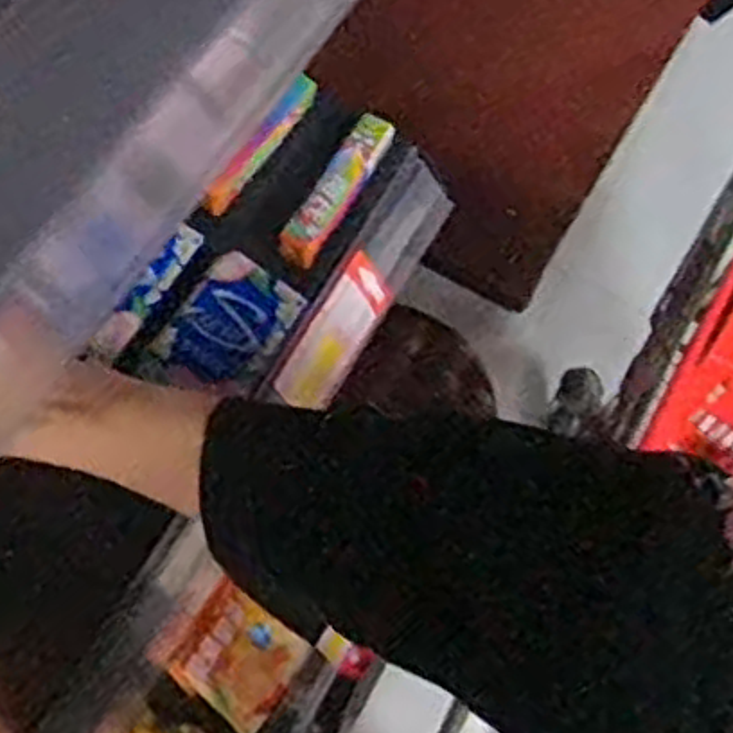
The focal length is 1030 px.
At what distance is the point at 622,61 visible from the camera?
128.9 cm

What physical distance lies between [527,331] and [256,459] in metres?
1.22

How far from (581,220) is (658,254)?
12.9 cm

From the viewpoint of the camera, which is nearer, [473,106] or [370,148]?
[370,148]

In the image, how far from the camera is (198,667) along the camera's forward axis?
95.6 cm

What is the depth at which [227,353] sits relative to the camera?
0.49 metres

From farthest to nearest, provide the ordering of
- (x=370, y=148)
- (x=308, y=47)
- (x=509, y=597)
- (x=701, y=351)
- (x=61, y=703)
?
(x=701, y=351) > (x=61, y=703) > (x=370, y=148) > (x=509, y=597) > (x=308, y=47)

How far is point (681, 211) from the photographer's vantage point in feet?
4.99

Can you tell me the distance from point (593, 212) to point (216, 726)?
913mm

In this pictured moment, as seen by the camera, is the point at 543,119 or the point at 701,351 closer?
the point at 701,351

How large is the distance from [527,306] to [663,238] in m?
0.22

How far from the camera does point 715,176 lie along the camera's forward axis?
58.46 inches

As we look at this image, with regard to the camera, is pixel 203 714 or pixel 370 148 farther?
pixel 203 714

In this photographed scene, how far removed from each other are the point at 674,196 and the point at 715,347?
500 mm

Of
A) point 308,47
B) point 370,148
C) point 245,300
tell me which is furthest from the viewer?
point 370,148

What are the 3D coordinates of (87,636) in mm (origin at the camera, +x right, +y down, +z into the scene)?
(-255, 243, 954)

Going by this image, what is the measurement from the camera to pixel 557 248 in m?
1.55

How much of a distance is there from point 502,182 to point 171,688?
34.62 inches

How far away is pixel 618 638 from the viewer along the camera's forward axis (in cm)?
36.9

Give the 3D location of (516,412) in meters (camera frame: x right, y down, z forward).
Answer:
(0.221, 0.063, 1.593)

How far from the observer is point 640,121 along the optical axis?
1.43 m

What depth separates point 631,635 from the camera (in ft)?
1.20

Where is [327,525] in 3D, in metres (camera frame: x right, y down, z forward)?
(-0.016, 0.060, 0.406)
